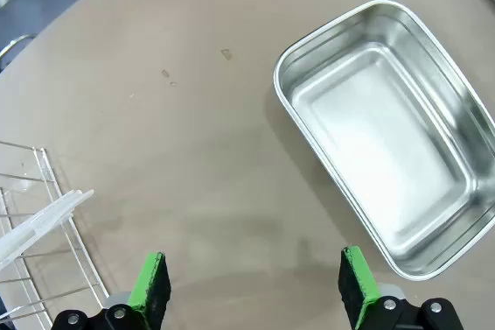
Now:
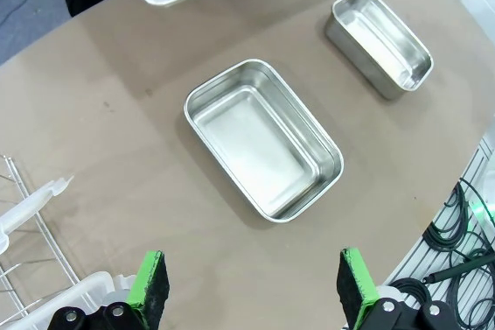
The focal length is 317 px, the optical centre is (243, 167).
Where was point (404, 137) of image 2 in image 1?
out of view
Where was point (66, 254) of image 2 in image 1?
[105, 278]
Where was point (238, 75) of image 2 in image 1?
[361, 26]
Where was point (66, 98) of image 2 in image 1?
[112, 67]
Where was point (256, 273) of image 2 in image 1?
out of view
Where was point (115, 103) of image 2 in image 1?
[177, 71]
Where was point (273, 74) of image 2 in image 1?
[417, 26]
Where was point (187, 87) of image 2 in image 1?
[283, 44]
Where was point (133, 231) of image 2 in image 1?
[194, 260]
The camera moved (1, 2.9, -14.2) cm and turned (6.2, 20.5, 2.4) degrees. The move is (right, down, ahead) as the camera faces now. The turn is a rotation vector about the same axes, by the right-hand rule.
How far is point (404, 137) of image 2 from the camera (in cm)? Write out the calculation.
Match in image 1: out of view, so can't triangulate
Estimated depth ≈ 46.1 cm
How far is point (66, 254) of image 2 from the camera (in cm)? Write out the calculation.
Match in image 1: (105, 278)
Lens distortion: too large to triangulate
Estimated depth ≈ 33.0 cm
